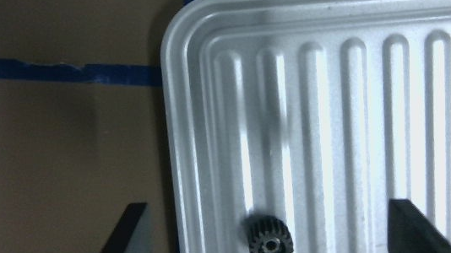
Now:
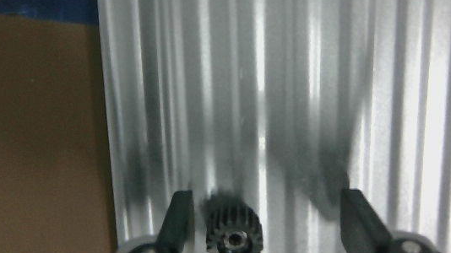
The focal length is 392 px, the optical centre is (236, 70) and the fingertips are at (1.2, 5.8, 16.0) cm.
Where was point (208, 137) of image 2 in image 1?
[245, 167]
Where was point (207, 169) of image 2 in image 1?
[245, 192]
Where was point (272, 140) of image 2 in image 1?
[295, 166]
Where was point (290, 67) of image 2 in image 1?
[306, 108]
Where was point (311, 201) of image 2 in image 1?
[327, 212]
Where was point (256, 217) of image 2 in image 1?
[286, 227]
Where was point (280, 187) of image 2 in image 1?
[303, 202]
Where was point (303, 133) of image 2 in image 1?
[318, 159]
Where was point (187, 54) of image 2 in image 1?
[227, 104]
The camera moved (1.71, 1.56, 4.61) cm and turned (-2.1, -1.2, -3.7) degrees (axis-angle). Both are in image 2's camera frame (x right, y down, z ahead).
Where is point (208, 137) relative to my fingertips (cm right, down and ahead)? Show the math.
In image 1: (245, 167)
Lens distortion: small
With the camera's turn undone = (245, 167) rotated by (2.1, 1.2, 3.7) degrees = (247, 153)
Parallax in x = 247 - 208 = 39 px
Pixels from centre = 247 - 236 = 11 px
Depth = (focal length · move right - pixels from centre · move ahead) / parallax = (392 · 1.71 - 11 · 4.61) / 39 = (670.32 - 50.71) / 39 = 619.61 / 39 = 15.9 cm
Right of the camera = (x - centre x) · depth / focal length = (208 - 236) · 15.9 / 392 = -1.1 cm
Down from the camera = (y - centre y) · depth / focal length = (137 - 70) · 15.9 / 392 = 2.7 cm
From the fingertips = (right, down, depth) - fingertips = (-1.1, 2.7, 15.9) - (1.2, 5.8, 16.0) = (-2.3, -3.1, -0.1) cm
Would the fingertips close on that exact spot? no
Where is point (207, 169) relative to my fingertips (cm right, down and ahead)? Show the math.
In image 1: (245, 192)
Lens distortion: small
With the camera's turn undone = (245, 192) rotated by (2.1, 1.2, 3.7) degrees = (246, 177)
Parallax in x = 246 - 207 = 39 px
Pixels from centre = 246 - 236 = 10 px
Depth = (focal length · move right - pixels from centre · move ahead) / parallax = (392 · 1.71 - 10 · 4.61) / 39 = (670.32 - 46.1) / 39 = 624.22 / 39 = 16.0 cm
Right of the camera = (x - centre x) · depth / focal length = (207 - 236) · 16.0 / 392 = -1.2 cm
Down from the camera = (y - centre y) · depth / focal length = (169 - 70) · 16.0 / 392 = 4.0 cm
From the fingertips = (right, down, depth) - fingertips = (-1.2, 4.0, 16.0) - (1.2, 5.8, 16.0) = (-2.4, -1.8, 0.0) cm
Would the fingertips close on that exact spot? no
